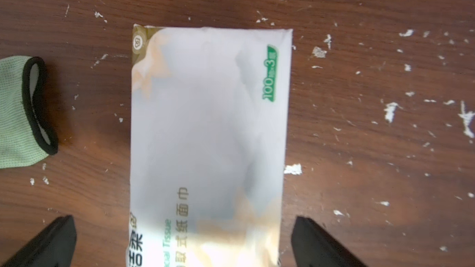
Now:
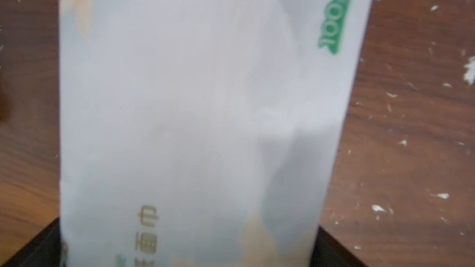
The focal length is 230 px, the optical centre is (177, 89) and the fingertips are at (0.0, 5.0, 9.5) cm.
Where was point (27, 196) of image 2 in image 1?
[83, 199]
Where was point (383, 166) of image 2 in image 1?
[337, 180]
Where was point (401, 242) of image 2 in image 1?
[359, 241]
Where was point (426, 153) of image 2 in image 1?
[367, 171]
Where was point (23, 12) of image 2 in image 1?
[93, 74]
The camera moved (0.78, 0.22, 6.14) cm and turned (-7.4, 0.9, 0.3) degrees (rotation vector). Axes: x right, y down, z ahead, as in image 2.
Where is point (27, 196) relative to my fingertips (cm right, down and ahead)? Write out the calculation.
Match in image 1: (83, 199)
Lens distortion: small
Without the rotation = (83, 199) rotated by (7.4, -0.9, -0.3) degrees = (84, 165)
Parallax in x = 84 - 27 = 57 px
Pixels from centre = 84 - 177 = -93 px
Depth = (focal length · move right - pixels from centre · move ahead) / parallax = (230 · 0.78 - (-93) · 6.14) / 57 = (179.4 - (-571.02)) / 57 = 750.42 / 57 = 13.2 cm
Right of the camera ≈ -8.7 cm
Down from the camera ≈ 5.7 cm
From the fingertips = (right, down, depth) - fingertips = (-8.7, 5.7, 13.2) - (0.0, 5.0, 9.5) = (-8.7, 0.7, 3.7) cm
Between the fingers? no
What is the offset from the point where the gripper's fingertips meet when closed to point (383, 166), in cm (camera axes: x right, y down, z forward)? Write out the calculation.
Match in image 1: (337, 180)
Lens distortion: small
Without the rotation = (337, 180) rotated by (7.4, -0.9, -0.3) degrees = (326, 146)
Parallax in x = 326 - 383 = -57 px
Pixels from centre = 326 - 177 = 149 px
Depth = (focal length · move right - pixels from centre · move ahead) / parallax = (230 · 0.78 - 149 · 6.14) / (-57) = (179.4 - 914.86) / (-57) = -735.46 / (-57) = 12.9 cm
Right of the camera ≈ 11.6 cm
Down from the camera ≈ 4.0 cm
From the fingertips = (right, down, depth) - fingertips = (11.6, 4.0, 12.9) - (0.0, 5.0, 9.5) = (11.6, -1.0, 3.4) cm
Between the fingers? no
